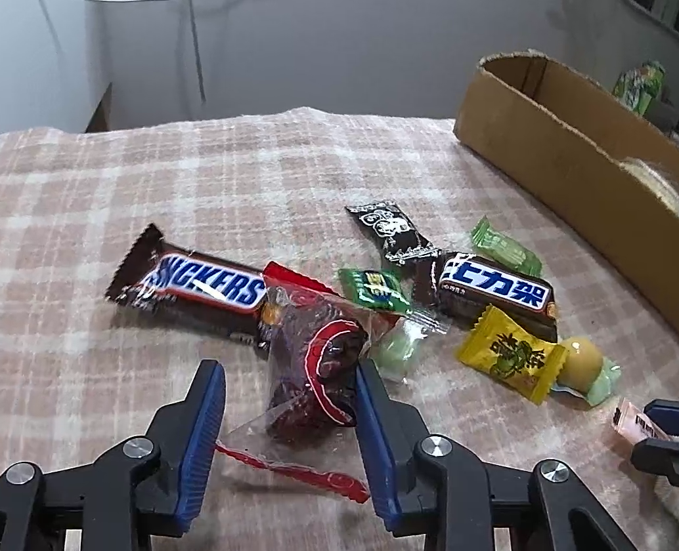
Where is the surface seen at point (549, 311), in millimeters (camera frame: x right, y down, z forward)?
(96, 16, 167)

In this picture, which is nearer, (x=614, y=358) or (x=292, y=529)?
(x=292, y=529)

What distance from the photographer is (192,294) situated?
0.482 ft

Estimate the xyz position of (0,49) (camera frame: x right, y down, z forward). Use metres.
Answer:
(-0.273, -0.190, 0.204)

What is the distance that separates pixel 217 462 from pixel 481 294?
0.125 meters

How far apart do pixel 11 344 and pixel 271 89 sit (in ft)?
2.015

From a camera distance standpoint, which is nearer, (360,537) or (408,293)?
(360,537)

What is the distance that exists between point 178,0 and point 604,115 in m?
0.581

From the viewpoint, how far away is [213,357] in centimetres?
14.9

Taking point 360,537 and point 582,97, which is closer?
point 360,537

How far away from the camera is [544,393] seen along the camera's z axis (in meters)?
0.157

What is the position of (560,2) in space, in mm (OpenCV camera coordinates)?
(459, -524, 573)

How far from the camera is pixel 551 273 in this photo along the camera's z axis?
21.4cm

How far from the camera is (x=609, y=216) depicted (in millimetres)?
212

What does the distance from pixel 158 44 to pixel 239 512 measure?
2.131 ft

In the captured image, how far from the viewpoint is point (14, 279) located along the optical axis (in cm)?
14.8

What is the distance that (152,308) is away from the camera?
147 mm

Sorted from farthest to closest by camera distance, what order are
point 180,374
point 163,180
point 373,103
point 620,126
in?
point 373,103
point 620,126
point 163,180
point 180,374

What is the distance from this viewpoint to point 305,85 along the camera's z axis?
0.643 meters

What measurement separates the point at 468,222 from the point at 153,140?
19.9 centimetres

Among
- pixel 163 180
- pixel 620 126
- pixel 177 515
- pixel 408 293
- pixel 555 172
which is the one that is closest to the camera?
pixel 177 515

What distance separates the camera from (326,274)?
0.185 meters

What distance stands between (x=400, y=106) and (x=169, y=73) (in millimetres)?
423
